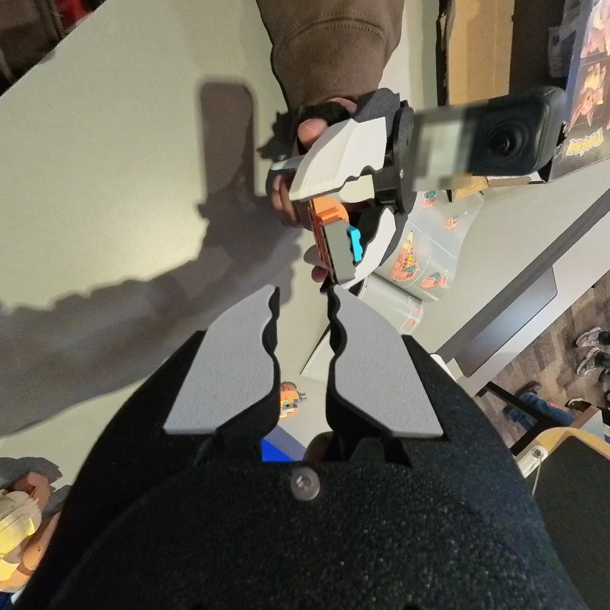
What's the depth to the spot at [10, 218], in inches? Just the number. 8.6
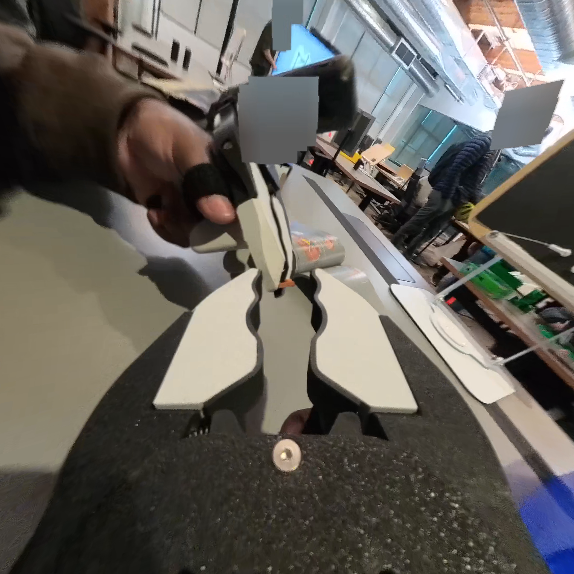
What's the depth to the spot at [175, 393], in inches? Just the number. 2.6
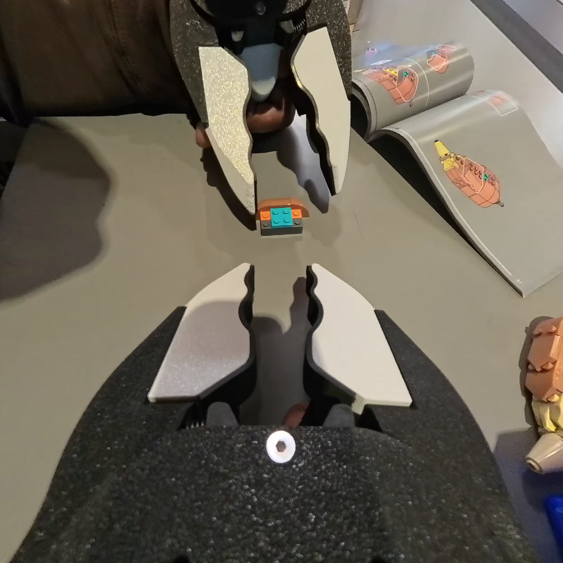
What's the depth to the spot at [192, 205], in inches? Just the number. 7.8
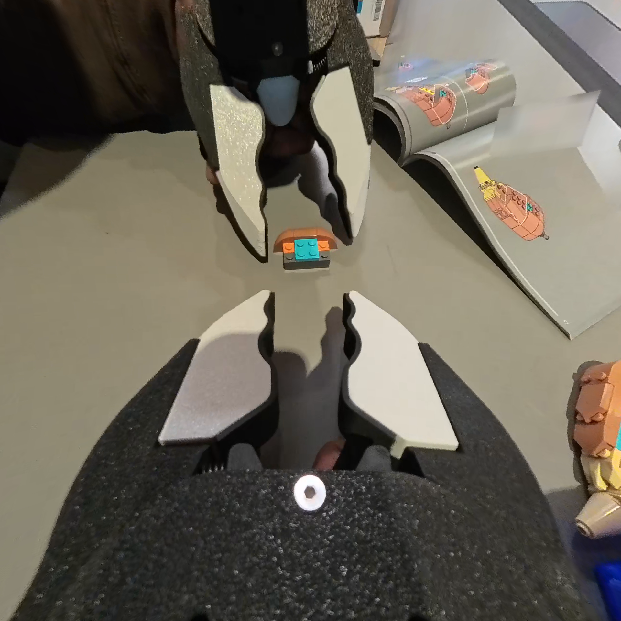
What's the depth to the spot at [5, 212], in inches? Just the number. 7.8
